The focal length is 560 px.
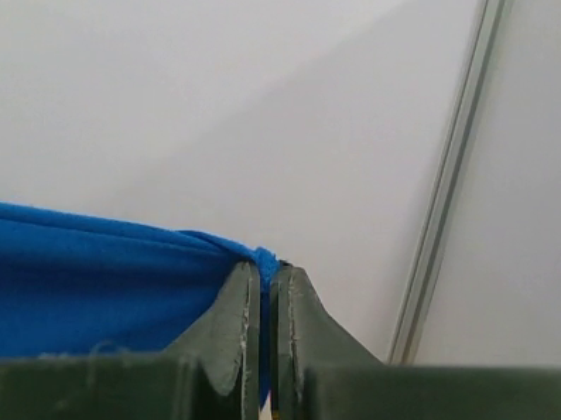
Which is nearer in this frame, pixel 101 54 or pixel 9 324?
pixel 9 324

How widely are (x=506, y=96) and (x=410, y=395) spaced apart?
2.427 feet

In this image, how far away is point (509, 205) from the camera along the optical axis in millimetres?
662

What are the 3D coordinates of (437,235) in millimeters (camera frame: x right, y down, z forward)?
(227, 37, 800)

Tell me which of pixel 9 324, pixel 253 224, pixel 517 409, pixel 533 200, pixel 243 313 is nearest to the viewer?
pixel 517 409

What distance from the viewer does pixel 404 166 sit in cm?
79.4

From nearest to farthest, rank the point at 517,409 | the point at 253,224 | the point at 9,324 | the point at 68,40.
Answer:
1. the point at 517,409
2. the point at 9,324
3. the point at 68,40
4. the point at 253,224

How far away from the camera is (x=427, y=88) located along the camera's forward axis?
0.763 meters

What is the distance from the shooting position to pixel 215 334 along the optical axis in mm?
93

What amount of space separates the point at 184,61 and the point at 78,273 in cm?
62.2

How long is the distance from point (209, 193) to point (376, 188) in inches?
9.44

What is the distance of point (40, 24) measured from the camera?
71.1 centimetres

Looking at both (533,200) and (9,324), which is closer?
(9,324)

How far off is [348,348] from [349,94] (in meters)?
0.704

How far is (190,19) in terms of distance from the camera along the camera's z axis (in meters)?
0.724

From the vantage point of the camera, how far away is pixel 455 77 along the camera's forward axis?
0.760m

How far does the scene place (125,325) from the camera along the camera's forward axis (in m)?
0.167

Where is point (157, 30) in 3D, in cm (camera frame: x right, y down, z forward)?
(-16.1, -23.5, 72.5)

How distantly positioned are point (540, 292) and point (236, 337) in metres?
0.575

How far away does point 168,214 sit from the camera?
2.609ft

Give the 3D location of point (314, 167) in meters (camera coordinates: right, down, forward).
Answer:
(0.048, -0.060, 0.788)

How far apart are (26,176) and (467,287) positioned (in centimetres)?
61.8

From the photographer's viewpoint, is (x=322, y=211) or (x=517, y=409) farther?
(x=322, y=211)
